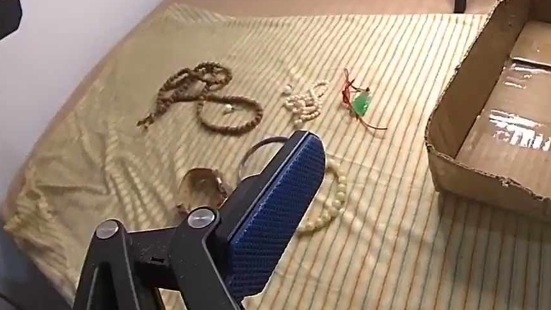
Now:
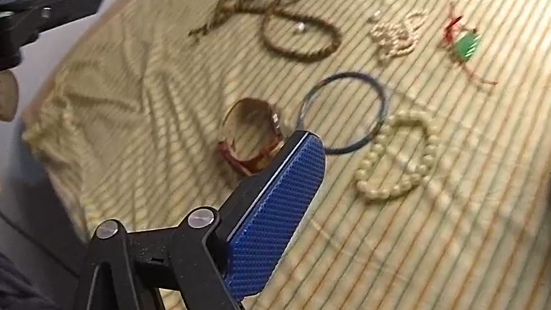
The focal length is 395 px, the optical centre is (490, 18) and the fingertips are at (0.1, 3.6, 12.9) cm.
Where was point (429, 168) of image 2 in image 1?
[342, 202]
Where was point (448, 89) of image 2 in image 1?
[350, 139]
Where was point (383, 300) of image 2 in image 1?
[323, 309]
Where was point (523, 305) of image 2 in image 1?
[433, 297]
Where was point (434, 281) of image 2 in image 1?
[359, 288]
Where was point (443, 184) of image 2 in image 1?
[354, 213]
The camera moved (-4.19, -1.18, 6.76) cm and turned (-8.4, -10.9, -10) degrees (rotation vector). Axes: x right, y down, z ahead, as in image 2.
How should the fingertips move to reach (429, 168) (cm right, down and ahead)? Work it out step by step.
In image 1: (342, 202)
Lens distortion: too large to triangulate
Depth by eye ≈ 23.9 cm
Right of the camera ≈ -3.9 cm
Down from the camera ≈ 9.6 cm
Offset = (right, down, depth) − fingertips = (-3.9, 9.6, 23.9) − (0.1, 3.6, 12.9) = (-4.0, 6.0, 11.0) cm
Between the fingers? no
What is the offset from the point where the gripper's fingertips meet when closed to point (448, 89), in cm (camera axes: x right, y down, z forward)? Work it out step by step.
In image 1: (350, 139)
Lens distortion: too large to triangulate
Depth by eye ≈ 28.6 cm
Right of the camera = (x − centre x) × depth / focal length = (448 − 490) × 28.6 / 395 = -3.0 cm
Down from the camera = (y − centre y) × depth / focal length = (89 − 18) × 28.6 / 395 = 5.1 cm
Offset = (right, down, depth) − fingertips = (-3.0, 5.1, 28.6) − (0.1, 3.6, 12.9) = (-3.1, 1.5, 15.7) cm
Between the fingers? no
